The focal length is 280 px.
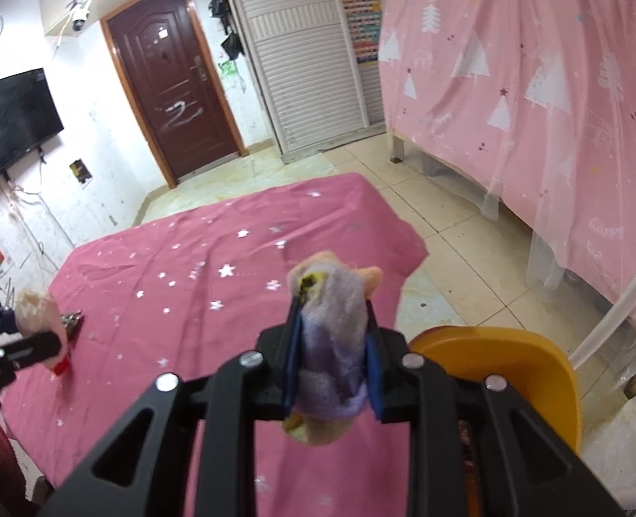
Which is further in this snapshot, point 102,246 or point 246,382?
point 102,246

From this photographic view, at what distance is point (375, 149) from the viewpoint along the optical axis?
1997 millimetres

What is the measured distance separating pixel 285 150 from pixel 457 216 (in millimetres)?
1440

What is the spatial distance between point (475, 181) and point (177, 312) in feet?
4.047

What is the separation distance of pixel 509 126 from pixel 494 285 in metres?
0.641

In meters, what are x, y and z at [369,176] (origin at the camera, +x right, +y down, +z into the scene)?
(0.338, -0.537, 1.736)

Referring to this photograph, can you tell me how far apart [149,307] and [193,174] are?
9.047 ft

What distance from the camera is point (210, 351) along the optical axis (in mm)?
184

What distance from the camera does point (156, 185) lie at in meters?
2.515

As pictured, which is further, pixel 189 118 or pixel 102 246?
pixel 189 118

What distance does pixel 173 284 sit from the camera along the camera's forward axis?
24.8 cm

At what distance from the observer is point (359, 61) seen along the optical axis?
69.80 inches

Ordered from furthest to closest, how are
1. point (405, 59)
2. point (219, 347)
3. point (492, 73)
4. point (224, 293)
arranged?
point (405, 59)
point (492, 73)
point (224, 293)
point (219, 347)

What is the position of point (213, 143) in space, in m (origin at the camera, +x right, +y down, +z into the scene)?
(-1.061, -1.136, 2.467)

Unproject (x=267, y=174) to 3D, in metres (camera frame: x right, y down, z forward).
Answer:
(-0.415, -0.667, 2.133)

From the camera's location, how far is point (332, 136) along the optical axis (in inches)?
84.12

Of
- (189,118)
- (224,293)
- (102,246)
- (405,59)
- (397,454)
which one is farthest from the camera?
(189,118)

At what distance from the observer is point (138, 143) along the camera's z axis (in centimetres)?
215.9

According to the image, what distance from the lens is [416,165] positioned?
5.510 ft

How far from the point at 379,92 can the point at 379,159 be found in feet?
2.258

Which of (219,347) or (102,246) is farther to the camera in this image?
(102,246)

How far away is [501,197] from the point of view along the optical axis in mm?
915

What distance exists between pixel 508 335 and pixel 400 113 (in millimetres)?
1539
